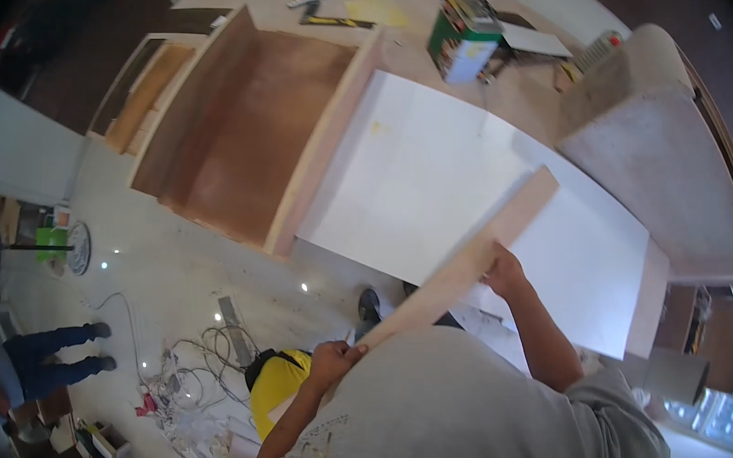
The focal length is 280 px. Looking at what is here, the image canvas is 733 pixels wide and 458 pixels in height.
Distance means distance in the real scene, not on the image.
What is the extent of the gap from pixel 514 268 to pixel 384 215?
0.310 meters

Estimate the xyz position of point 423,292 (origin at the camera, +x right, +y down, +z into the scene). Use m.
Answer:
(0.125, 0.137, 0.598)

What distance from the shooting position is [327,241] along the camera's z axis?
2.015 ft

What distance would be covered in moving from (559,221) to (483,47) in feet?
1.545

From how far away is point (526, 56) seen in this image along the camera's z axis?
693mm

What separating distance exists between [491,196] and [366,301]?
0.865 m

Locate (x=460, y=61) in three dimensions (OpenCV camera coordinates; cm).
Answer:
(23.4, -42.9, 59.5)

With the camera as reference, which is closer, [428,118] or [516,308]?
[516,308]

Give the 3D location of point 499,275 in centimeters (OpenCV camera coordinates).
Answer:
(28.2, 9.7, 54.6)

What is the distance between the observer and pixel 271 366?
0.978 metres

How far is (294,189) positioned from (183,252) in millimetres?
1221

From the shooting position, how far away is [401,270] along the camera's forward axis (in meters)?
0.611

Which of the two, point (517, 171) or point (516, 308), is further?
point (517, 171)

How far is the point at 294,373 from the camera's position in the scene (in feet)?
2.982

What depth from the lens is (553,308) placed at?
0.616m

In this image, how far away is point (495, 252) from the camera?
1.888 ft

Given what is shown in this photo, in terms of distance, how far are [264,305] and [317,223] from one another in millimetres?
905

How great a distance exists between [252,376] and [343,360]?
761 mm

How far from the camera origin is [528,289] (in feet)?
1.580

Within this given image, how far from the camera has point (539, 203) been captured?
603mm
